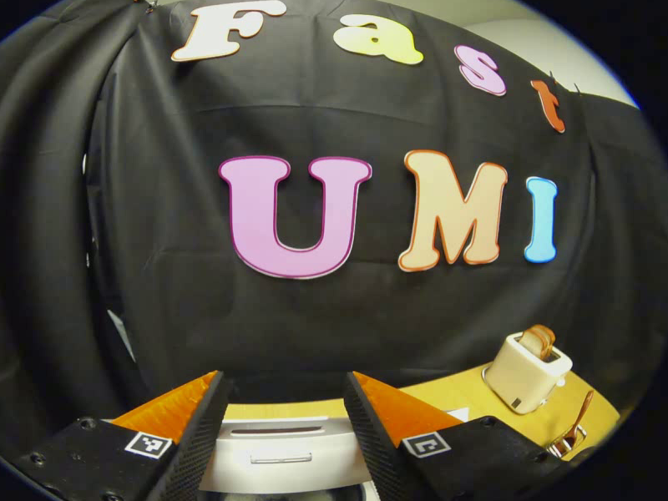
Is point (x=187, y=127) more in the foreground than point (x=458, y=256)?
Yes.
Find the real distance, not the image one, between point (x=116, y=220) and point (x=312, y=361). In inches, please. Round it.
Roughly 23 in.
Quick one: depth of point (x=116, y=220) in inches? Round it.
Roughly 16 in.
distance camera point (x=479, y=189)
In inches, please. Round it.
Roughly 22 in.
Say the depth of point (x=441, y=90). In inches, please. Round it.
Roughly 20 in.
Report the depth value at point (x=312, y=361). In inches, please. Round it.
Roughly 24 in.
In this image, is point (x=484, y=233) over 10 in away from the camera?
Yes.
